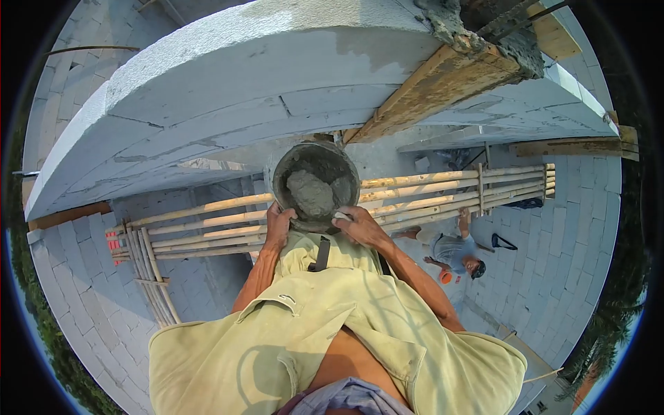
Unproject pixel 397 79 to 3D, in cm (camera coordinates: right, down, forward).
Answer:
(12.6, -25.0, 35.4)

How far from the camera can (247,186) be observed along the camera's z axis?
3364 mm

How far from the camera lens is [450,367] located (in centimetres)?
16.3

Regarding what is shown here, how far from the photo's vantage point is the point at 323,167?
676mm

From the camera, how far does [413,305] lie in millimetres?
300

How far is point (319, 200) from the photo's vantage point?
0.557m

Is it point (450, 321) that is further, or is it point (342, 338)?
point (450, 321)

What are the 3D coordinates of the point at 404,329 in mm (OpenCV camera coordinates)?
(91, 157, 228)

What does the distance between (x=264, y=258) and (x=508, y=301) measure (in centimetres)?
352.8

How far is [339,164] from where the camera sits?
0.636 meters

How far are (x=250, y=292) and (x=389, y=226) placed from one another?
122.6 centimetres

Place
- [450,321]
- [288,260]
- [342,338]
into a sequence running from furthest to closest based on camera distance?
[288,260] > [450,321] > [342,338]

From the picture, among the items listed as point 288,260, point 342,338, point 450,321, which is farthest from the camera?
point 288,260

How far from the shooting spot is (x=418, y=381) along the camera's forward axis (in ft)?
0.501

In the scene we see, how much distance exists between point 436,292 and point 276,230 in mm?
406

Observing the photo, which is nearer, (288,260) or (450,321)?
(450,321)

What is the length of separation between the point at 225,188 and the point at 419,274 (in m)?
3.468

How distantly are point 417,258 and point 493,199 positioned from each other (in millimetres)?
1506

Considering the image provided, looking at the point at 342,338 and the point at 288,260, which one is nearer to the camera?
the point at 342,338

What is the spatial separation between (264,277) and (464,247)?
1.964 meters

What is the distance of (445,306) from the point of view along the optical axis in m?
0.375

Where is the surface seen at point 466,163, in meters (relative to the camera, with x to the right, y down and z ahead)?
(2.136, -0.682, 2.890)

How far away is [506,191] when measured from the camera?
152.6 centimetres
